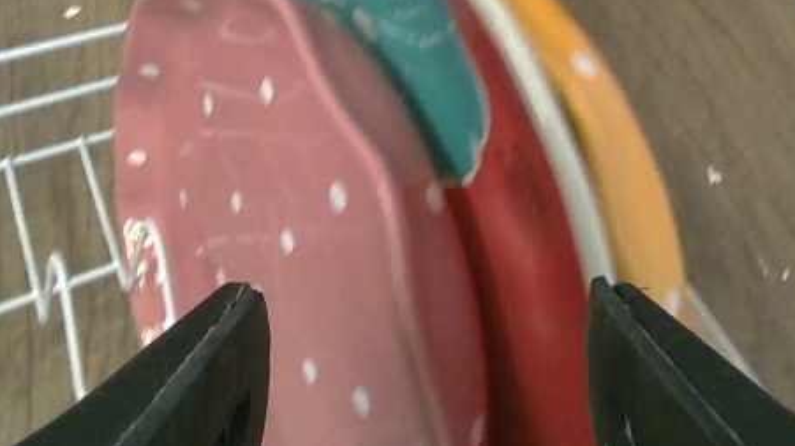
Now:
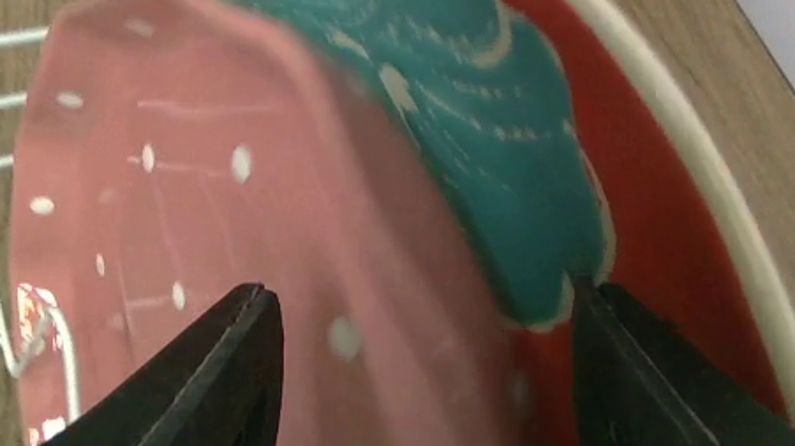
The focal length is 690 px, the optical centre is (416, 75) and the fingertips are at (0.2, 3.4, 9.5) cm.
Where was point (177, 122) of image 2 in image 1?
[223, 79]
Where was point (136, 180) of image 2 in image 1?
[199, 121]
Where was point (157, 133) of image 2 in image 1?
[211, 90]
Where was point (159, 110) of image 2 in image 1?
[211, 70]
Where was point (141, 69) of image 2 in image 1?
[195, 38]
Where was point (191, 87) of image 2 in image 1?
[230, 48]
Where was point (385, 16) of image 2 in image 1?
out of view
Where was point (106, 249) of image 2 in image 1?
[186, 184]
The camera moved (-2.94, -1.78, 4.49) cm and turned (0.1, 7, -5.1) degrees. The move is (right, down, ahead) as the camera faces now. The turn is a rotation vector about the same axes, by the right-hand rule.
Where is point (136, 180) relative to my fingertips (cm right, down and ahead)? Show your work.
Match in image 1: (199, 121)
Lens distortion: small
Without the rotation = (199, 121) rotated by (-0.1, -7, 5.1) degrees = (99, 100)
Disparity in y = 100 - 180 = -80 px
Pixels from centre = 100 - 75 = 25 px
Depth = (focal length × move down - pixels from centre × move ahead) / disparity = (690 × (-1.78) - 25 × 4.49) / (-80) = (-1228.2 - 112.25) / (-80) = -1340.45 / (-80) = 16.8 cm
Right of the camera = (x - centre x) × depth / focal length = (136 - 416) × 16.8 / 690 = -6.8 cm
Down from the camera = (y - centre y) × depth / focal length = (180 - 75) × 16.8 / 690 = 2.6 cm
Offset = (right, down, depth) - fingertips = (-6.8, 2.6, 16.8) - (0.2, 3.4, 9.5) = (-7.0, -0.8, 7.3) cm
Between the fingers? no
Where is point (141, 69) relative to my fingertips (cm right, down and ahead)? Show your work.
Match in image 1: (195, 38)
Lens distortion: small
Without the rotation = (195, 38) rotated by (-0.1, -7, 5.1) degrees = (102, 13)
Disparity in y = 13 - 69 = -56 px
Pixels from centre = 13 - 75 = -62 px
Depth = (focal length × move down - pixels from centre × move ahead) / disparity = (690 × (-1.78) - (-62) × 4.49) / (-56) = (-1228.2 - (-278.38)) / (-56) = -949.82 / (-56) = 17.0 cm
Right of the camera = (x - centre x) × depth / focal length = (141 - 416) × 17.0 / 690 = -6.8 cm
Down from the camera = (y - centre y) × depth / focal length = (69 - 75) × 17.0 / 690 = -0.1 cm
Offset = (right, down, depth) - fingertips = (-6.8, -0.1, 17.0) - (0.2, 3.4, 9.5) = (-7.0, -3.5, 7.5) cm
Between the fingers? no
